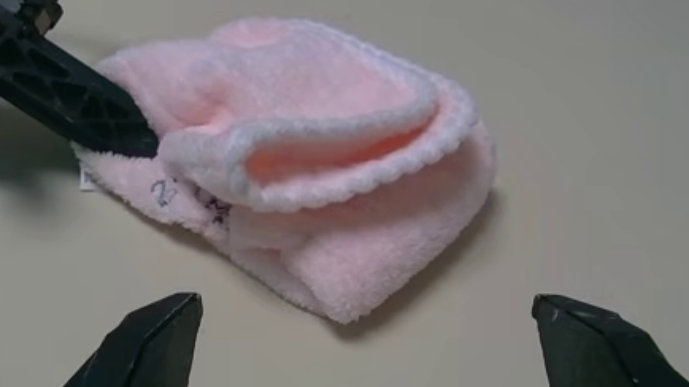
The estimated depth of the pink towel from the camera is 0.24 m.
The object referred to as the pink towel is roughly 0.17 m long.
